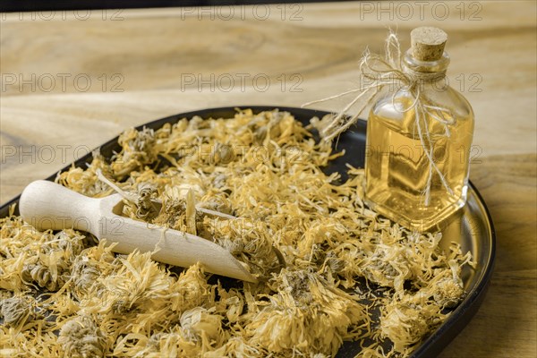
the cork stopper seen at (428,43) - width (cm): 1.9
the cork stopper seen at (428,43) depth (from camera) (cm): 60.3
width of the glass bottle seen at (413,139) in scene (cm): 5.8
camera-to-twine bow seen at (374,90) distance (cm): 65.0
longest extent of the scoop handle seen at (58,208) (cm): 4.5
estimated width of the wooden scoop seen at (121,228) (cm): 2.9
the scoop handle seen at (58,208) grip opening (cm): 2.5
width (the twine bow seen at (374,90)) (cm): 6.2
